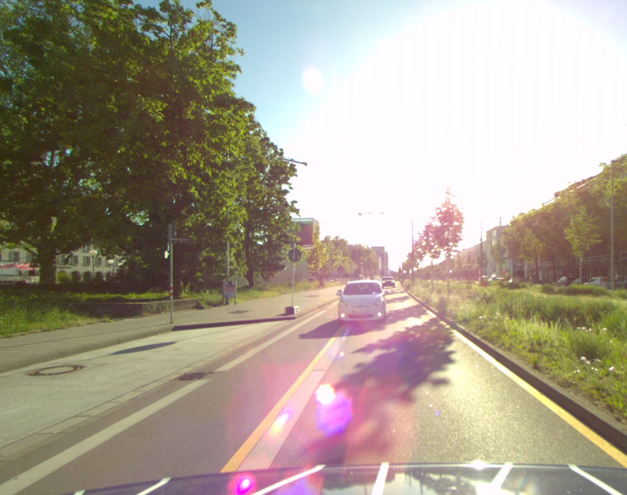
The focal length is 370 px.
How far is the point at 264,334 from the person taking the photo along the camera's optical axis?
11.9 m

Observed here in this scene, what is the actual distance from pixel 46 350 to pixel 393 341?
786cm

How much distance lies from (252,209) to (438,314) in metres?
26.4

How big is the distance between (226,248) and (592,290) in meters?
21.4

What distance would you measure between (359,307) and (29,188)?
20606 millimetres

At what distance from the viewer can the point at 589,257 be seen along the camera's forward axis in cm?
6145

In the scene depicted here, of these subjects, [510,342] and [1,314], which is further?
[1,314]

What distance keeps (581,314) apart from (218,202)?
1703 cm

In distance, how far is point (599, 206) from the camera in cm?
4237

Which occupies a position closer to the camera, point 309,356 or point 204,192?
point 309,356

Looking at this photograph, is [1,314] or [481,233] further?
[481,233]

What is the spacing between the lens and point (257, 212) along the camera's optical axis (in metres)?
36.1

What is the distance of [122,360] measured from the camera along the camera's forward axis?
8.80 meters

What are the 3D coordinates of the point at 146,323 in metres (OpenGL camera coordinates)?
(-5.45, -2.67, -13.66)

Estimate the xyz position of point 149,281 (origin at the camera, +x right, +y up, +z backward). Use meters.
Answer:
(-10.52, -2.40, -27.11)

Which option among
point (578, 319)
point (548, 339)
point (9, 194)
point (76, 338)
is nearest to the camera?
point (548, 339)

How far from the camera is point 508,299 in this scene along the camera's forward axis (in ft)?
39.9

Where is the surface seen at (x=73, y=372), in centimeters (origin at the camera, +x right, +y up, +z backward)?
(-438, -241, -777)

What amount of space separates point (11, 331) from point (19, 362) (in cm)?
340

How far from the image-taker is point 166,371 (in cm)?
763

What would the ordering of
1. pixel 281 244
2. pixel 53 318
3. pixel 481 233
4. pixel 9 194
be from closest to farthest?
pixel 53 318, pixel 9 194, pixel 281 244, pixel 481 233

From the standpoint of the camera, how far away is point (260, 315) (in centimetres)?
1633

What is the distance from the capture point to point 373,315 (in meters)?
11.7
